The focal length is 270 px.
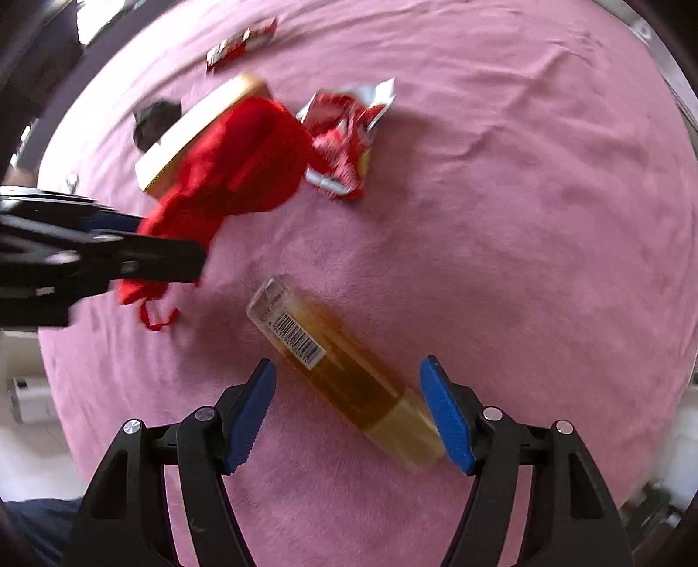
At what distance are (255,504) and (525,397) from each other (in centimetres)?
19.1

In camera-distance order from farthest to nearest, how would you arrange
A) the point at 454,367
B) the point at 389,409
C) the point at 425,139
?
the point at 425,139, the point at 454,367, the point at 389,409

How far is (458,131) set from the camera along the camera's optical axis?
0.495ft

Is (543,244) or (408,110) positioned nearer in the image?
(543,244)

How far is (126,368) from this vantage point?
17.1cm

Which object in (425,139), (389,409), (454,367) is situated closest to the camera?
(389,409)

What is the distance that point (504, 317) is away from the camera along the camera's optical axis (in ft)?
0.435

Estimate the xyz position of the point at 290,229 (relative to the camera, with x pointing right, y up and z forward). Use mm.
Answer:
(-35, 39, 160)

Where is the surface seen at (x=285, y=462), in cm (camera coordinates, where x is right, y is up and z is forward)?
(-3.9, -10.5, 13.8)

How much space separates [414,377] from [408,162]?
130mm

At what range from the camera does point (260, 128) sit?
0.298 ft

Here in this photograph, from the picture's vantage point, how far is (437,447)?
0.109 m

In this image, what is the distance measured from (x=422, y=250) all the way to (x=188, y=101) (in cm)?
31.1

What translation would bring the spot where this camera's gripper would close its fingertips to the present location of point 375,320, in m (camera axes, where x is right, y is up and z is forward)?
(0.014, 0.022, 0.015)

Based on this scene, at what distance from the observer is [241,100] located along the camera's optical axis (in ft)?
0.490

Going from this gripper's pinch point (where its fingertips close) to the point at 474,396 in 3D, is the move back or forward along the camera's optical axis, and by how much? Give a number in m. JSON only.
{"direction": "back", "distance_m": 0.046}

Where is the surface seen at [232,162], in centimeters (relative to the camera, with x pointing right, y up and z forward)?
(-4.8, 5.4, 9.4)

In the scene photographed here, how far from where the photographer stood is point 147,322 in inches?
6.23

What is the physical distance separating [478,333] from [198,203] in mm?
154

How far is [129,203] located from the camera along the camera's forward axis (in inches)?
7.75

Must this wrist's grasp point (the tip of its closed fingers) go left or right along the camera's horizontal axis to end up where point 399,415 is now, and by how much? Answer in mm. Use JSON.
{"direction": "right", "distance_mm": 23}

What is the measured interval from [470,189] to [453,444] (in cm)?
14.1

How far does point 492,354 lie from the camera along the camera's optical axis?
13.1cm

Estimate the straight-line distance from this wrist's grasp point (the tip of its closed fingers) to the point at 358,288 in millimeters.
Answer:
44

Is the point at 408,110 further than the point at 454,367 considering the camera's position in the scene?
Yes

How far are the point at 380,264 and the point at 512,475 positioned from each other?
121 mm
